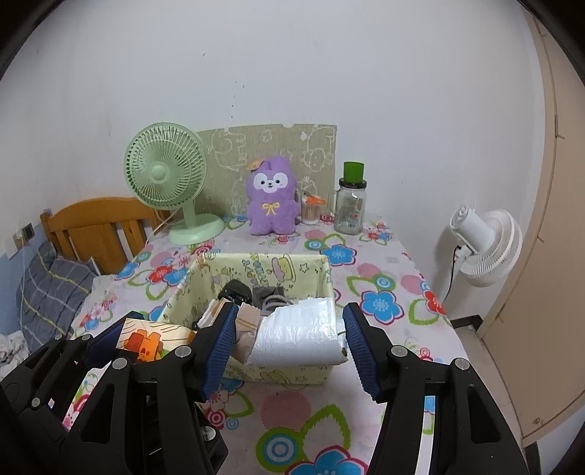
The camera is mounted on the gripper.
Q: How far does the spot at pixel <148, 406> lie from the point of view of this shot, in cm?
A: I'd say 6.5 cm.
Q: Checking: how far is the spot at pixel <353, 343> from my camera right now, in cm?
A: It's about 9.8 cm away.
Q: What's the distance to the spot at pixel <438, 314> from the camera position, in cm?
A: I'd estimate 33.0 cm.
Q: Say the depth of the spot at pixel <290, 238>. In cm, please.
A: Roughly 57.9 cm from the viewpoint.
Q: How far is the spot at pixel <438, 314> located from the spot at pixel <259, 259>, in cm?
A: 32.9 cm
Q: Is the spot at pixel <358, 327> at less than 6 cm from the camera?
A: No
